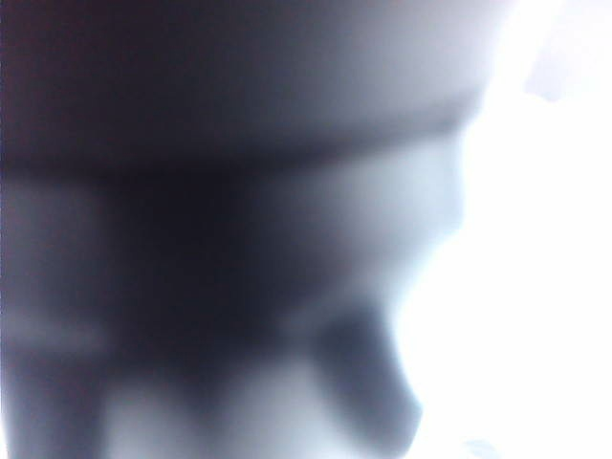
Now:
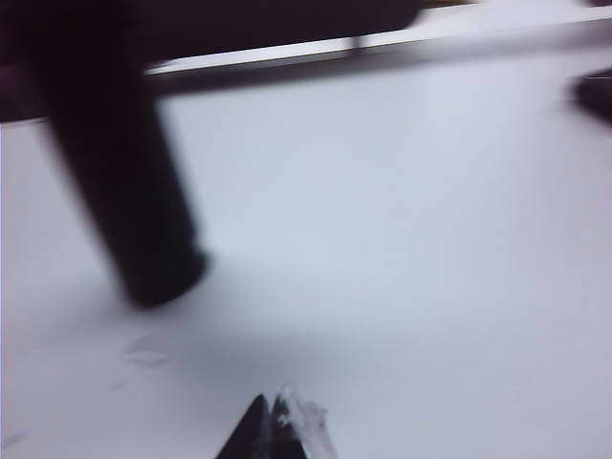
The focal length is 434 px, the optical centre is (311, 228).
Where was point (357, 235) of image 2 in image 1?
out of view
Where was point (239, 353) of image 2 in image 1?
out of view
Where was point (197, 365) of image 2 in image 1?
out of view
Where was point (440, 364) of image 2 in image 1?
out of view
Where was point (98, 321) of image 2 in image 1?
out of view
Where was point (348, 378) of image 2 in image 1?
out of view
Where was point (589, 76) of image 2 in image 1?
out of view
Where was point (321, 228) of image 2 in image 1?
out of view
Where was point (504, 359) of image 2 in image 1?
out of view
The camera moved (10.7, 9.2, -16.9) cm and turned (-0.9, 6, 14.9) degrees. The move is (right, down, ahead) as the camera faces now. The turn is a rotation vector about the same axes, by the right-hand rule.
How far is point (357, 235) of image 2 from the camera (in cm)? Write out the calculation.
Same point in image 1: out of view, so can't triangulate
Depth by eye ≈ 32.1 cm
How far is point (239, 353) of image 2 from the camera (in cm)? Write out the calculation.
Same point in image 1: out of view, so can't triangulate
Depth by eye ≈ 25.1 cm
